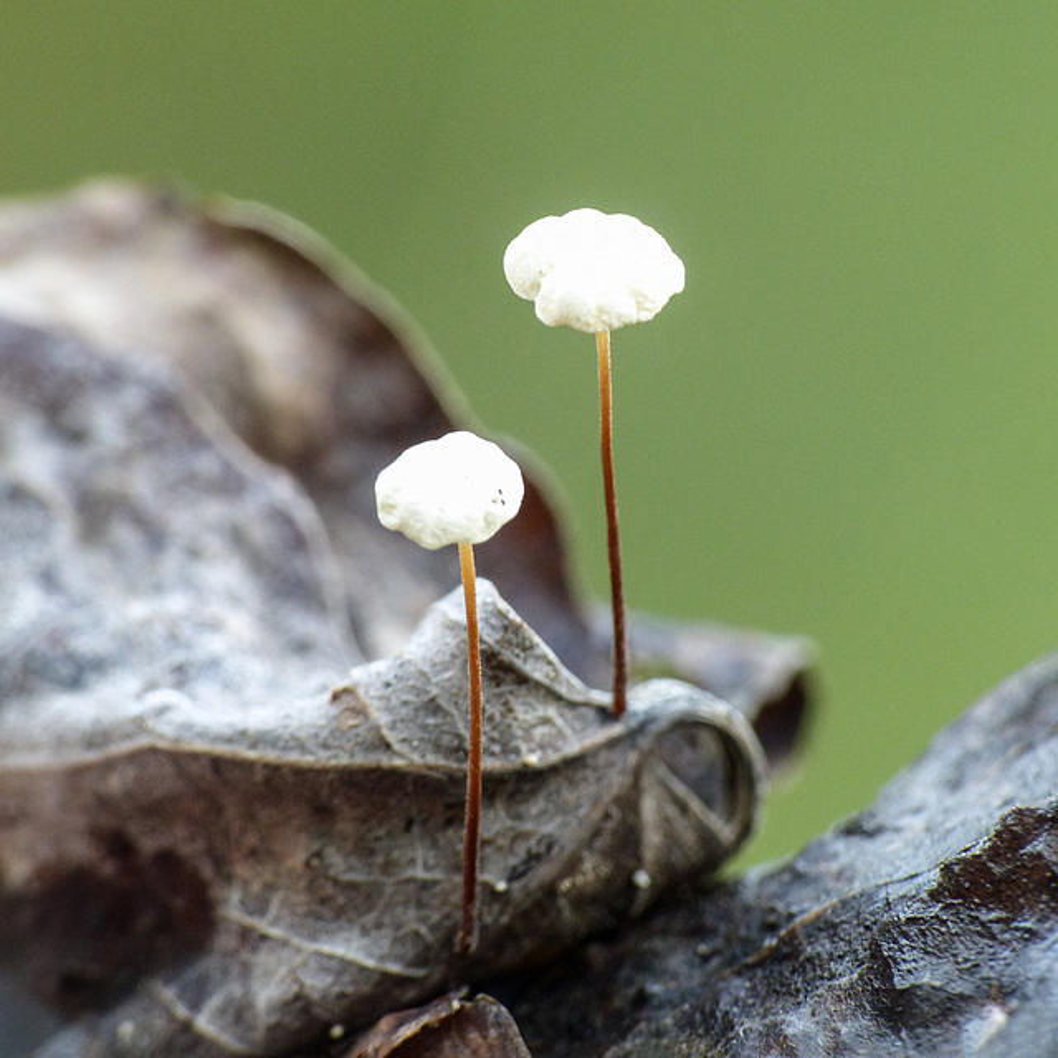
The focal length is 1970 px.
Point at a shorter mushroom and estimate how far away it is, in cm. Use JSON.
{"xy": [465, 519], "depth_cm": 7.3}
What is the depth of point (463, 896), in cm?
7.9
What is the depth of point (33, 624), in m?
0.10
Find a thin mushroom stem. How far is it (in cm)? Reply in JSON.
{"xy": [473, 759], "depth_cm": 7.6}
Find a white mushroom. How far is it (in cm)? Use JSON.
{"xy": [597, 303], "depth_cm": 7.6}
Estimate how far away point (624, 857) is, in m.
0.08
